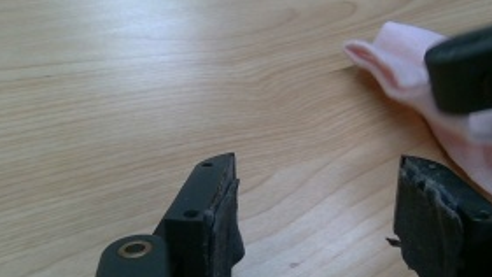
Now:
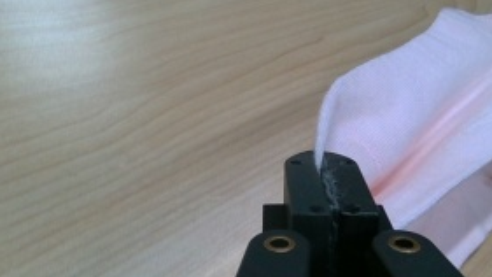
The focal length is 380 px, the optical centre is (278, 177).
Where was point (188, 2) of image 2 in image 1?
[352, 36]
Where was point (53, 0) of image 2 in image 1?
[205, 28]
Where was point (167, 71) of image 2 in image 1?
[337, 127]
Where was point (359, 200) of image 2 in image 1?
on the gripper
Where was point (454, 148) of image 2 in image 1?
out of view
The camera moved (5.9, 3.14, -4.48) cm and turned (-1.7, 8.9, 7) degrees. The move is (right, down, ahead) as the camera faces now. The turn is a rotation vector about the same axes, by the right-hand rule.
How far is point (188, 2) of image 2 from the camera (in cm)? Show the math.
In image 1: (352, 36)
Lens distortion: small
Without the rotation = (352, 36) rotated by (1.7, -8.9, -7) degrees = (274, 21)
Shift in x = 274 - 188 = 86 px
Pixels from centre = 274 - 278 = -4 px
Depth = (focal length × move right - pixels from centre × move ahead) / shift = (380 × 5.9 - (-4) × (-4.48)) / 86 = (2242 - 17.92) / 86 = 2224.08 / 86 = 25.9 cm
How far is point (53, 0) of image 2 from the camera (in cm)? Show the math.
In image 1: (205, 28)
Lens distortion: small
Without the rotation = (205, 28) rotated by (1.7, -8.9, -7) degrees = (120, 22)
Shift in x = 120 - 53 = 67 px
Pixels from centre = 120 - 278 = -158 px
Depth = (focal length × move right - pixels from centre × move ahead) / shift = (380 × 5.9 - (-158) × (-4.48)) / 67 = (2242 - 707.84) / 67 = 1534.16 / 67 = 22.9 cm
